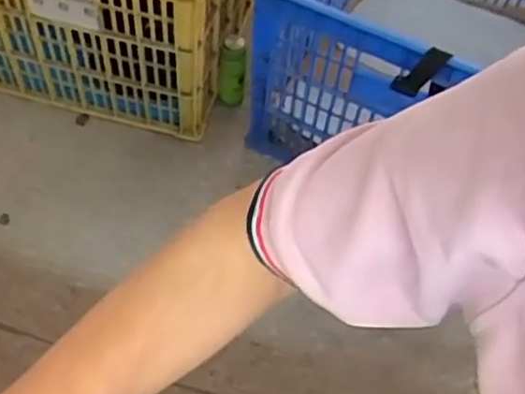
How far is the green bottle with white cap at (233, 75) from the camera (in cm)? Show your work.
Edge pixels: (235, 34), (229, 106)
Physical size ≈ 19.0 cm
Apparent size = √((235 − 229)² + (106 − 34)²) = 72 px
Focal length ≈ 680 px
Distance from the camera = focal length × physical size ÷ apparent size = 680 × 19.0 ÷ 72 = 179.4 cm
